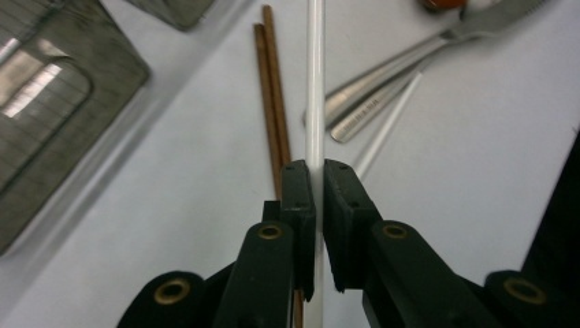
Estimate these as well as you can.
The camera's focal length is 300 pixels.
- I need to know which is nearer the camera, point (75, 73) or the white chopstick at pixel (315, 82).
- The white chopstick at pixel (315, 82).
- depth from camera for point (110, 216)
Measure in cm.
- 18.0 centimeters.
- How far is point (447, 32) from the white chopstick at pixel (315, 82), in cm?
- 15.9 centimeters.
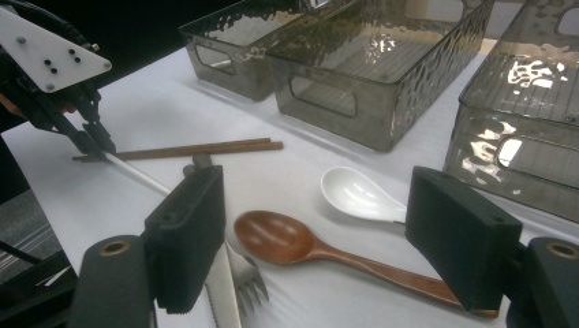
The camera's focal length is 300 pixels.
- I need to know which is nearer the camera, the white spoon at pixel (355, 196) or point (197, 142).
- The white spoon at pixel (355, 196).
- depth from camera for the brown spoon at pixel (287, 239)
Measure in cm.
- 21.9 centimeters.
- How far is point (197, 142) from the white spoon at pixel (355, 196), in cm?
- 20.3 centimeters.
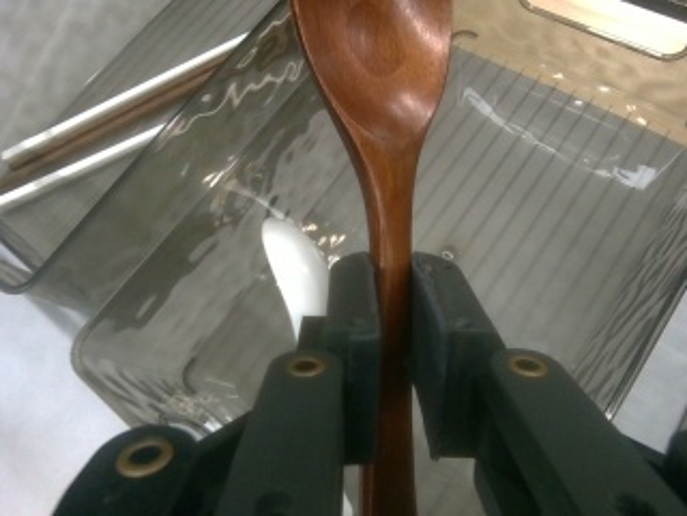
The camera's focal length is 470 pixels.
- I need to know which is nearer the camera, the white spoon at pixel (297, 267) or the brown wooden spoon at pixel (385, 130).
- The brown wooden spoon.
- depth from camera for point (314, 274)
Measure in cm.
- 21.0 centimeters.
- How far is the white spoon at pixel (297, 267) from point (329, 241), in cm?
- 3.8 centimeters.
